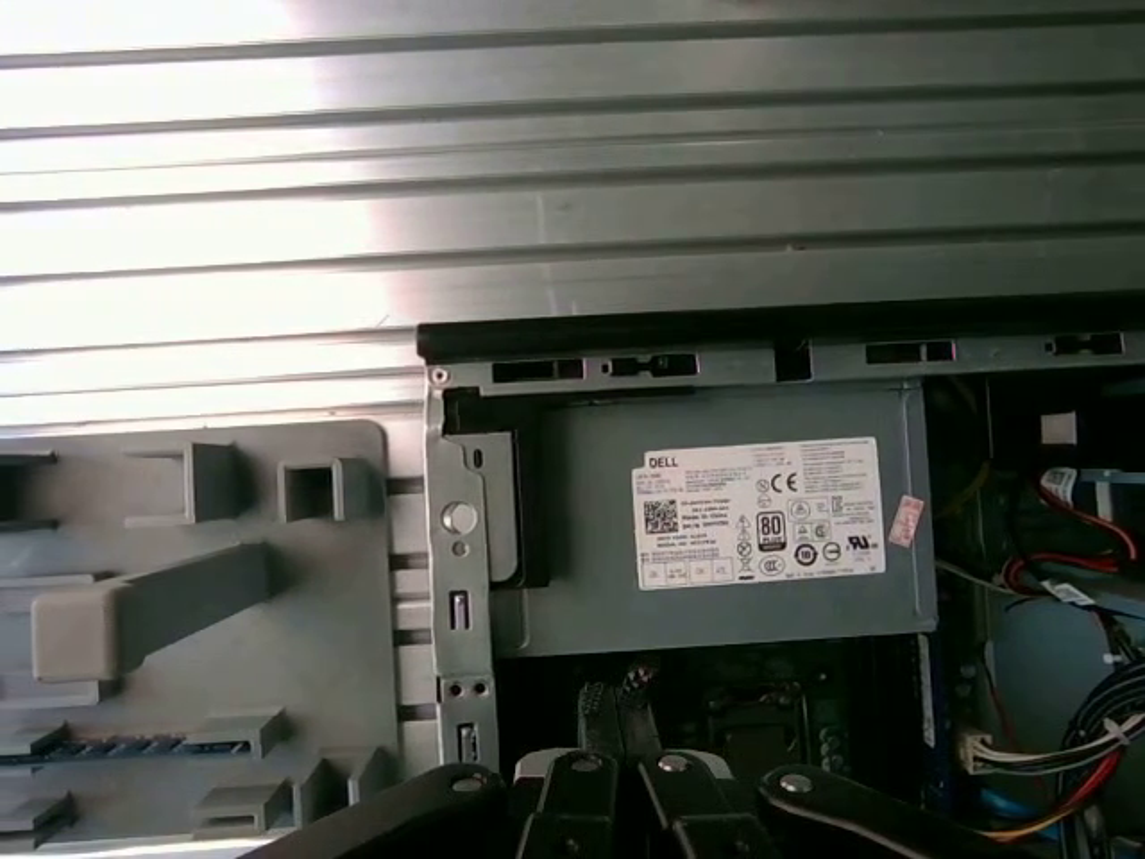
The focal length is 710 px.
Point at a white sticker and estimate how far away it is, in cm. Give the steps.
Pixel: (748, 510)
Opposite edges: (636, 521), (881, 505)
Size in the image = sqrt((881 - 636)^2 + (521 - 505)^2) = 246 px
Physical size ≈ 7.7 cm
Distance = focal length * physical size / size in the image = 710 * 7.7 / 246 = 22.2 cm
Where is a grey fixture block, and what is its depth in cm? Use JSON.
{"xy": [97, 630], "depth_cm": 22.7}
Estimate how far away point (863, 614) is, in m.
0.22
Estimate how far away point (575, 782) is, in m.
0.10
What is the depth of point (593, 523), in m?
0.22
